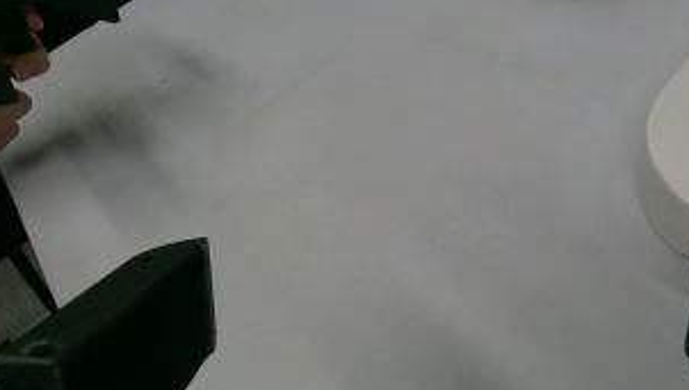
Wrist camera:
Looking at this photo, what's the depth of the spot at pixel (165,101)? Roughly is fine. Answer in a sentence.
Along the camera's viewing axis, the spot at pixel (165,101) is 38 centimetres out.
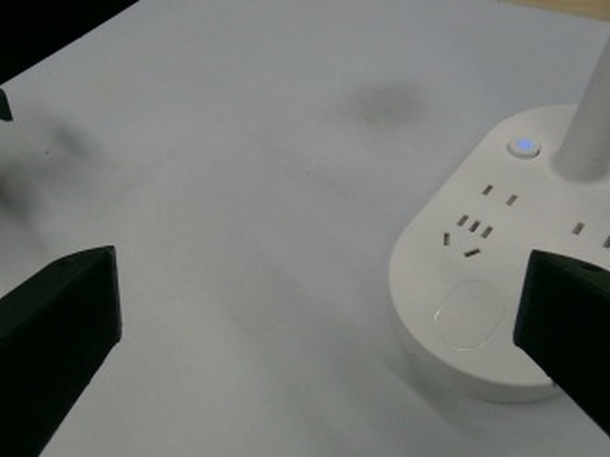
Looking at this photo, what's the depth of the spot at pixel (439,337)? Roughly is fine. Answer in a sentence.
Along the camera's viewing axis, the spot at pixel (439,337) is 18 centimetres out.
